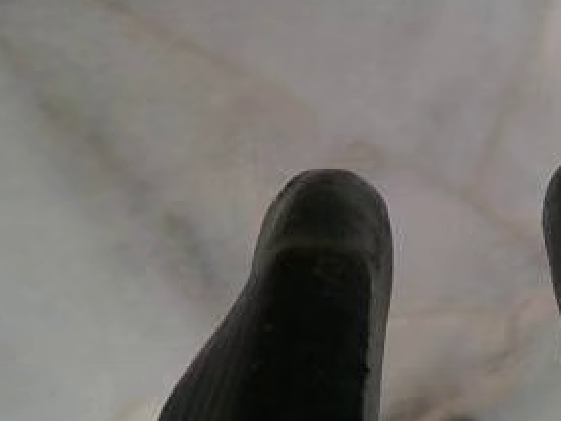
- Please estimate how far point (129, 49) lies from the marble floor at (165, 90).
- I get 4.6 cm.
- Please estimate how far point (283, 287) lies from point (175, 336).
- I get 61.3 cm.
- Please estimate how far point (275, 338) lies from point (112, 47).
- I get 65.9 cm.
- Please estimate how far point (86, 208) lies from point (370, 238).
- I get 62.7 cm.
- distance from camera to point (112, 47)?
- About 69.5 cm from the camera.
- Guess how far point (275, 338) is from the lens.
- It's about 6.6 cm away.
